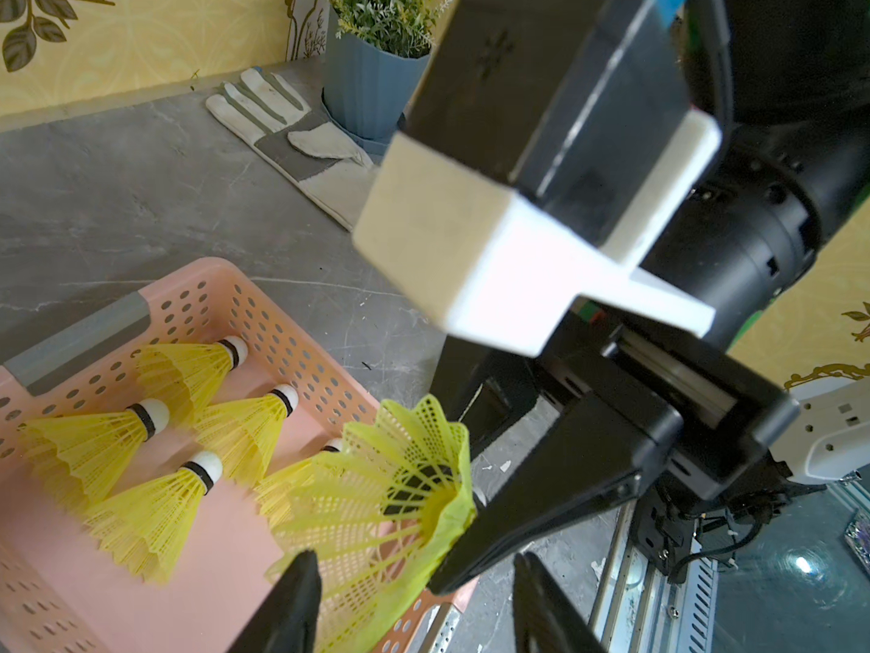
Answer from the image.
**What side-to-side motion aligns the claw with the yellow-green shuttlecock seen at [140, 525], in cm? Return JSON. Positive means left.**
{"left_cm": 15.8}

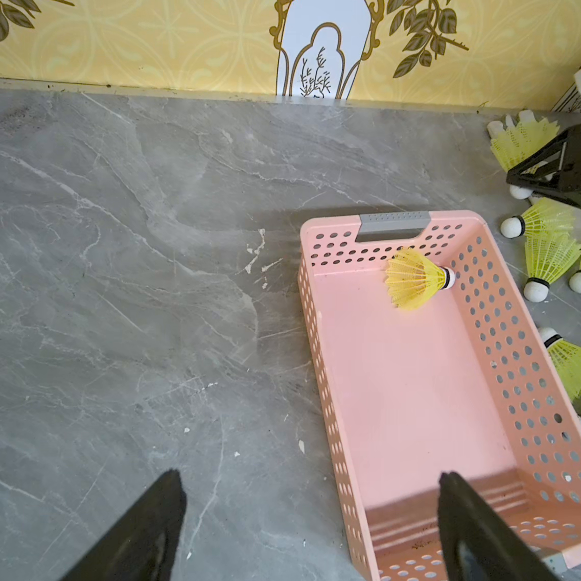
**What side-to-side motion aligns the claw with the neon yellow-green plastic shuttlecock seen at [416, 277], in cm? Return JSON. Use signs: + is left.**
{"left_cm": -12.5}

